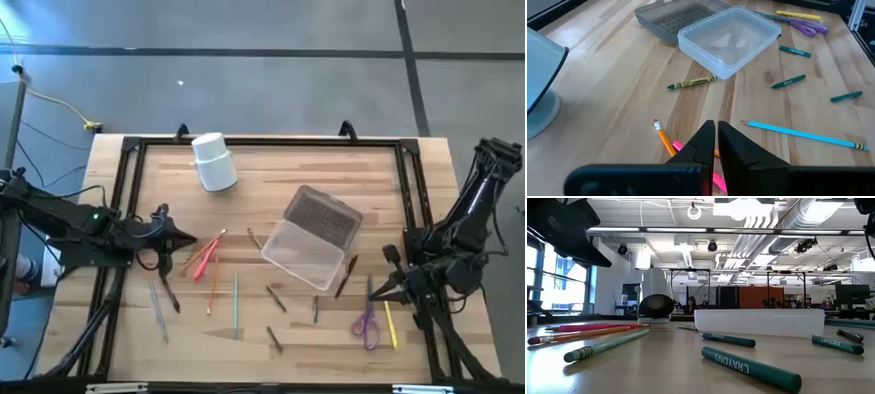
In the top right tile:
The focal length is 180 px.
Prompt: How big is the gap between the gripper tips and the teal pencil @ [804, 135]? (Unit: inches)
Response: About 8.3 inches.

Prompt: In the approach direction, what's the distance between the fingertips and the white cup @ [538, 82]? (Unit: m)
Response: 0.068 metres.

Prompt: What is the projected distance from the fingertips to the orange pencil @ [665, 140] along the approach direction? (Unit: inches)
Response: Around 4.1 inches forward.

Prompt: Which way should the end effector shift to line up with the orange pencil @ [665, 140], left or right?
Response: Left.

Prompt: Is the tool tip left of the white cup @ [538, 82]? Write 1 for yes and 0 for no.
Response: 0

